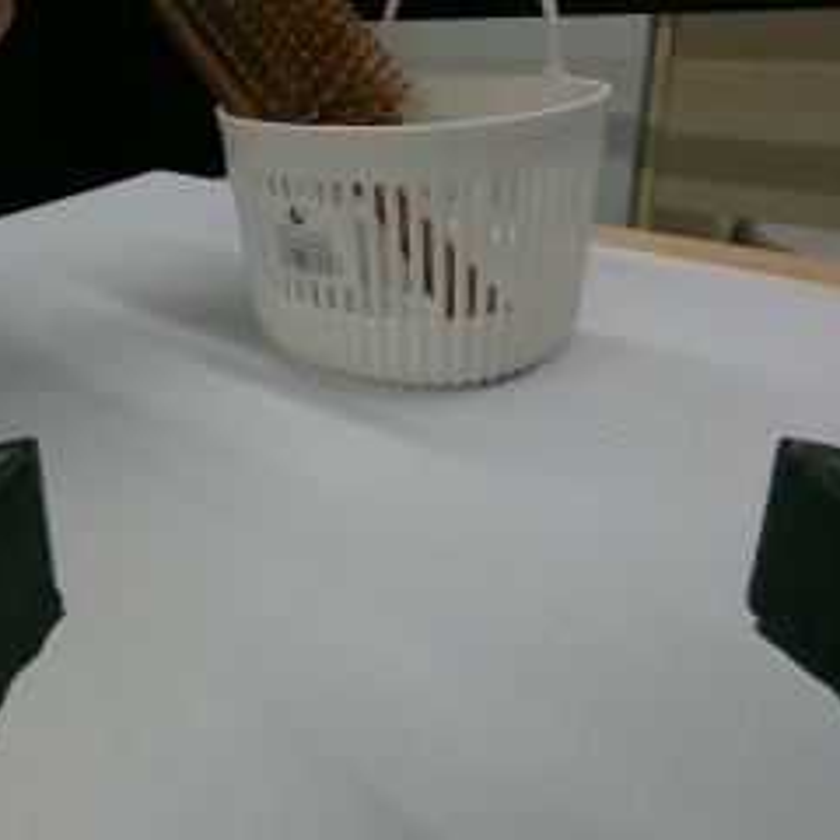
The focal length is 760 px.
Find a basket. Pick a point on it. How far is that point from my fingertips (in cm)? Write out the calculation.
Where the fingertips would meet: at (391, 463), depth ≈ 11.2 cm
Basket: at (418, 218), depth ≈ 26.4 cm
Ahead = object depth − fingertip depth = 26.4 − 11.2 = 15.2 cm
Right of the fingertips ≈ 2.1 cm
Down from the fingertips ≈ -7.6 cm
Total distance = √(ahead² + right² + down²) = √(15.2² + 2.1² + (-7.6)²) = 17.1 cm
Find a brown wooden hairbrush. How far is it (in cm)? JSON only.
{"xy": [292, 64], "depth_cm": 31.6}
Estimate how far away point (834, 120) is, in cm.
118.4
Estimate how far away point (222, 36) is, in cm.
31.7
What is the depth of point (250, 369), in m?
0.332
